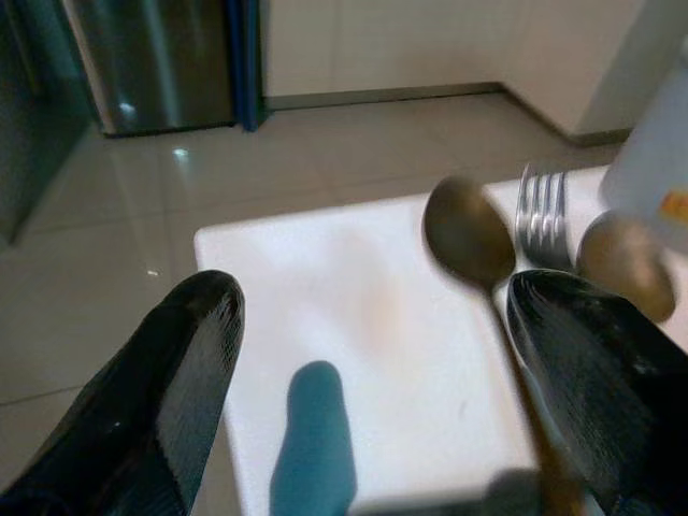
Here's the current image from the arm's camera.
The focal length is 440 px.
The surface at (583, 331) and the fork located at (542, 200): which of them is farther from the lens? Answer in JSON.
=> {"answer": "fork located at (542, 200)"}
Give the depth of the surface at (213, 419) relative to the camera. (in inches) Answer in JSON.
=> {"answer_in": 3.3}
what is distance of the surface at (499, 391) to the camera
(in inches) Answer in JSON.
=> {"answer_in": 6.2}
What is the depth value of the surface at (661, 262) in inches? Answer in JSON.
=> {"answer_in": 7.9}
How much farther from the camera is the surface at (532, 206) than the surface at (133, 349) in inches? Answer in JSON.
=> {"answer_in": 6.1}
